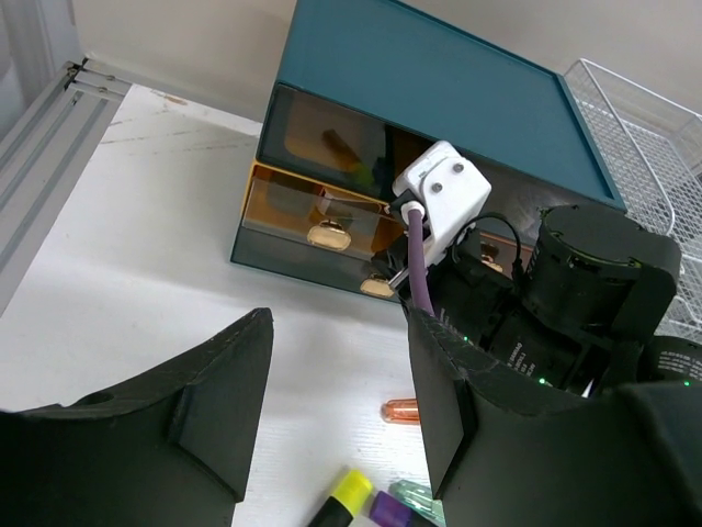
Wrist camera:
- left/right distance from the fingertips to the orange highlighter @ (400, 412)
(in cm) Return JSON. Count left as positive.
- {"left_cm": -5.4}
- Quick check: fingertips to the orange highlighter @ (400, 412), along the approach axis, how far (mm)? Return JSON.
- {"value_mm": 82}
